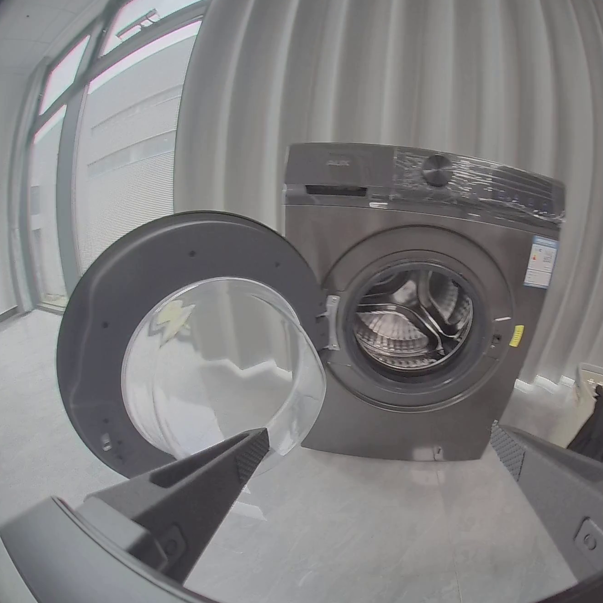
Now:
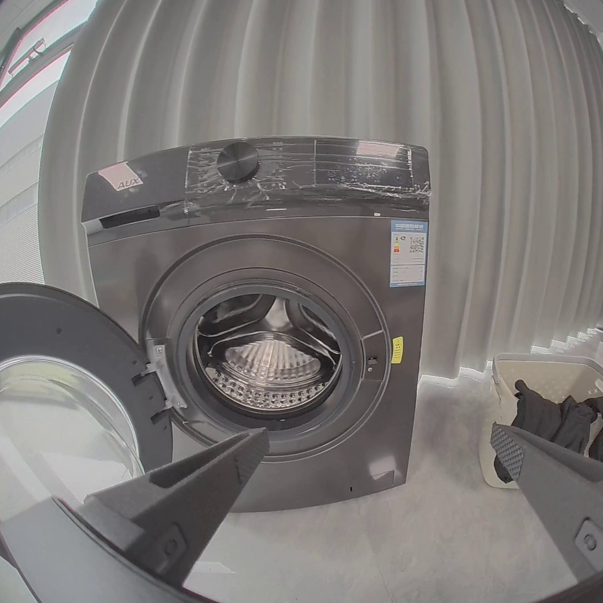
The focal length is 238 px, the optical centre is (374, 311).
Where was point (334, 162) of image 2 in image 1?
[503, 185]
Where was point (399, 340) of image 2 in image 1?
[520, 328]
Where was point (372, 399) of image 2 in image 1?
[485, 372]
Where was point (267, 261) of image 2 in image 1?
[442, 248]
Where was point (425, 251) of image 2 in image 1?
[553, 263]
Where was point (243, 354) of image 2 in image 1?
[368, 319]
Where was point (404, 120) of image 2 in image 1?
[528, 139]
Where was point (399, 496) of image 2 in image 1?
[473, 469]
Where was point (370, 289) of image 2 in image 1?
[509, 283]
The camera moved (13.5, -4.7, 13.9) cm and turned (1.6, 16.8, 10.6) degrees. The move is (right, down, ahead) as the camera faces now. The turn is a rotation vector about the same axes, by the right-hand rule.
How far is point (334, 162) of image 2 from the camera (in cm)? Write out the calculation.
Match in image 1: (503, 185)
Lens distortion: too large to triangulate
Depth by eye ≈ 30.6 cm
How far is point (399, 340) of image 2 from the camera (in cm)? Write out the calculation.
Match in image 1: (520, 328)
Lens distortion: too large to triangulate
Depth by eye ≈ 42.9 cm
